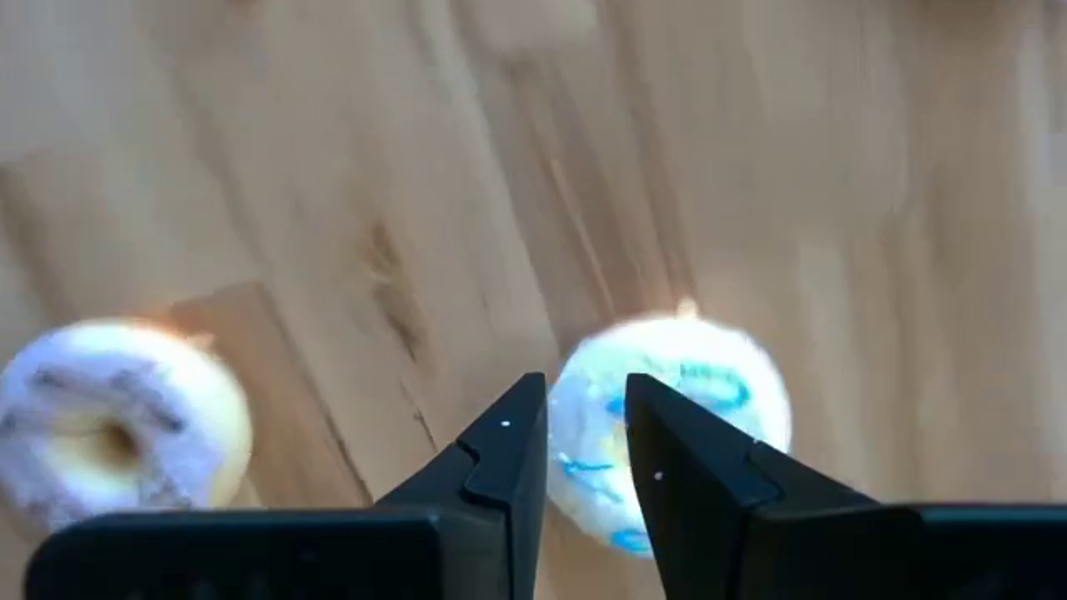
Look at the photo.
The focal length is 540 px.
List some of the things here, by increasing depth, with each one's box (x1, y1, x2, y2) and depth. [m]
- white blue frosted donut: [547, 317, 792, 557]; 0.168 m
- white purple frosted donut: [0, 320, 252, 530]; 0.177 m

